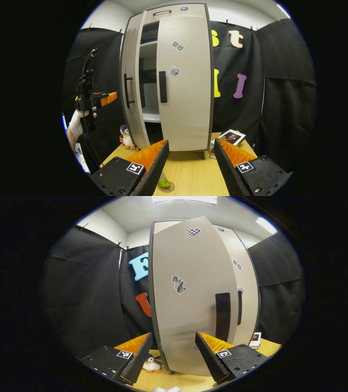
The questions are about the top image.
For the toy penguin near <126, 138> versus the wooden table near <195, 178>, the deeper object is the toy penguin.
The book near <231, 137> lies at a distance from the toy penguin near <126, 138> of about 774 millimeters.
Between the surface at <175, 40> and the book near <231, 137>, the more distant from the lens is the book near <231, 137>.
The distance from the camera to the surface at <255, 100> is 885 millimeters.
